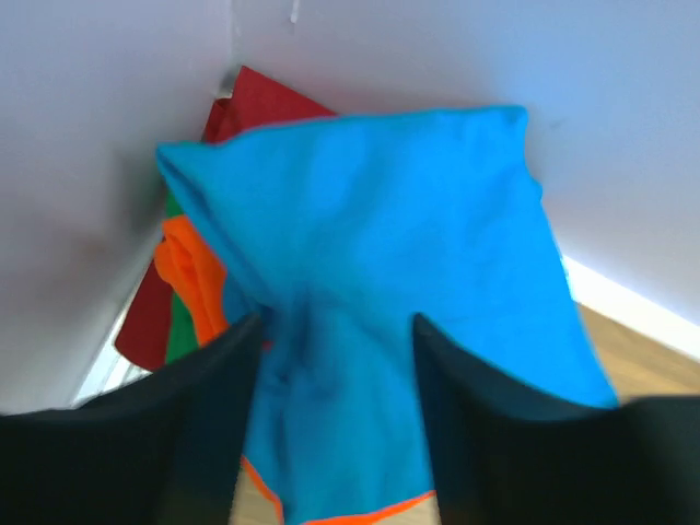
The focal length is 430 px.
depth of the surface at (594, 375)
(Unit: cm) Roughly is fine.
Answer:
25 cm.
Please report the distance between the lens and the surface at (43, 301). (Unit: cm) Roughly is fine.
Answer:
19 cm.
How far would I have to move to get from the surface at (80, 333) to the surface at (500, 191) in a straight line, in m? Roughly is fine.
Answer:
0.26 m.
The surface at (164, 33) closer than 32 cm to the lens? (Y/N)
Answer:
Y.
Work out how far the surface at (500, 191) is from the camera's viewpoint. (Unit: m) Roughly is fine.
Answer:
0.26 m.
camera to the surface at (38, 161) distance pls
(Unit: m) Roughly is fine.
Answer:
0.15 m.
